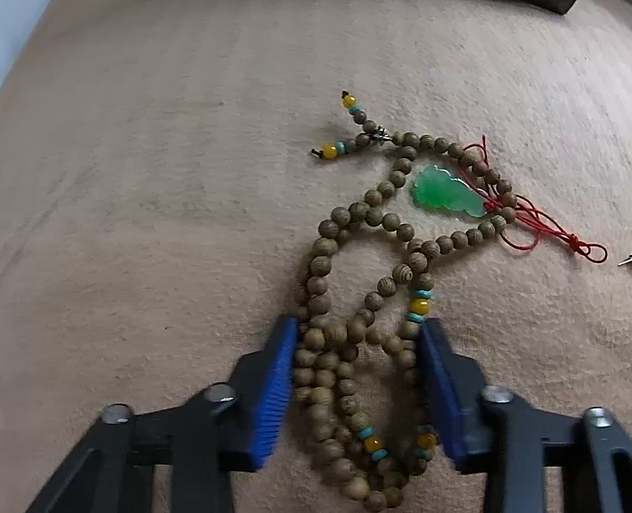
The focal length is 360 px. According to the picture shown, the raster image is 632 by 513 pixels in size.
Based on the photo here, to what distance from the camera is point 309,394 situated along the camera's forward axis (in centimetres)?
11.1

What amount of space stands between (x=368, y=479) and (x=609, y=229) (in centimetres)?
14.6

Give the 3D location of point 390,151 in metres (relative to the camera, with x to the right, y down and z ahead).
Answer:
(0.030, -0.043, 0.140)

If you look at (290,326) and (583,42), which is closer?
(290,326)

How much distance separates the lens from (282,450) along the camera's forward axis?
10.8 cm

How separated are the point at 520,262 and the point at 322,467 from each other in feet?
0.344

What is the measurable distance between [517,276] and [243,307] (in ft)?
0.335

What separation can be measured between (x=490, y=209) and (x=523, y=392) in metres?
0.072

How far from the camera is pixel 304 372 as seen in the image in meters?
0.113

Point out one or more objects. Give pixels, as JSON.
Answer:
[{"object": "wooden bead necklace", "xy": [354, 276]}]

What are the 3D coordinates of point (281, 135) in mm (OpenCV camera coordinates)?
(-15, -51, 146)

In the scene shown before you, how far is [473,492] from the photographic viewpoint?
3.82 inches

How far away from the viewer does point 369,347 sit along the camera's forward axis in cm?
11.7

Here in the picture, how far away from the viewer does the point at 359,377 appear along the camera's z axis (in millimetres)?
114

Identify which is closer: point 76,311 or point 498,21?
point 76,311

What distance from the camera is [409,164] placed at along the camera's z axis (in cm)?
13.5

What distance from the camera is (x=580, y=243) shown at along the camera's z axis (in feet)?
0.388

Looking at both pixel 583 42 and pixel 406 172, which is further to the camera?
pixel 583 42
